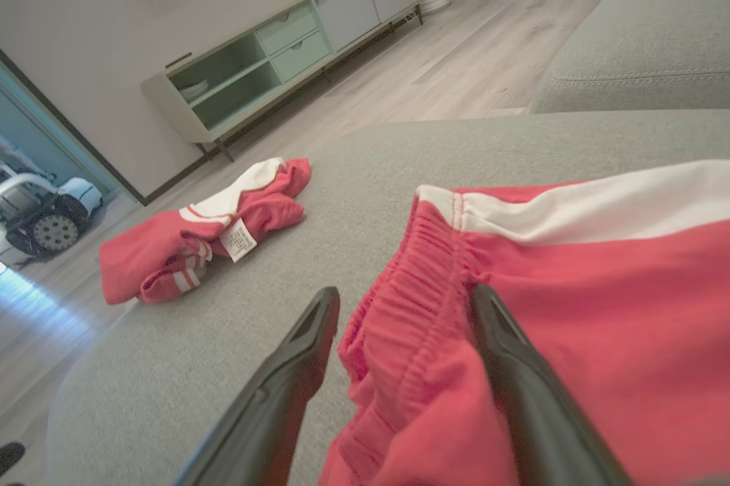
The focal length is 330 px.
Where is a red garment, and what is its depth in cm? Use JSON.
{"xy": [171, 249], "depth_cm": 24.6}
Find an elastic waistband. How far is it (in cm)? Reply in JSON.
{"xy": [407, 316], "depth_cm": 9.0}
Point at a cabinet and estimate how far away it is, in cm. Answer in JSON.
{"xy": [272, 61], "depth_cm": 184.5}
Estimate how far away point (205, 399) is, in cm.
19.2
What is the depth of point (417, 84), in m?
1.61
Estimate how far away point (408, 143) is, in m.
0.34
